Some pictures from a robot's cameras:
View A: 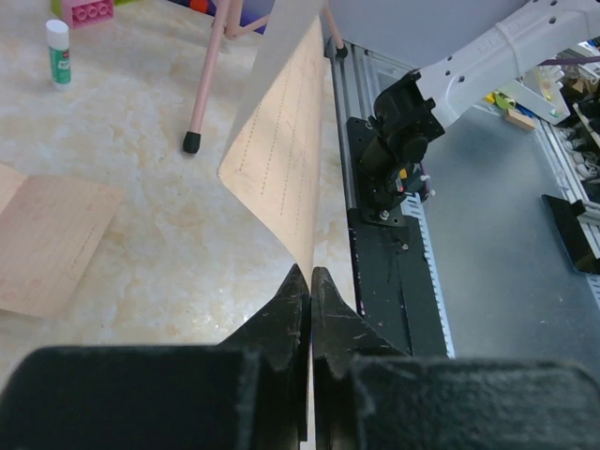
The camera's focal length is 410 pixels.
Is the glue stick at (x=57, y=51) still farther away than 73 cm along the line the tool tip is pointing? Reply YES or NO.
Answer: NO.
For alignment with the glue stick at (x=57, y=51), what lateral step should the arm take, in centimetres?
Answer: Left: 27.0 cm.
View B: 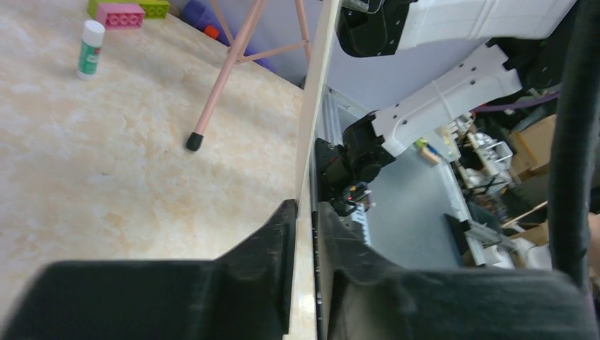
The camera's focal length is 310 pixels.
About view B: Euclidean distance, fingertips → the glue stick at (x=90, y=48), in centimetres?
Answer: Approx. 37.9 cm.
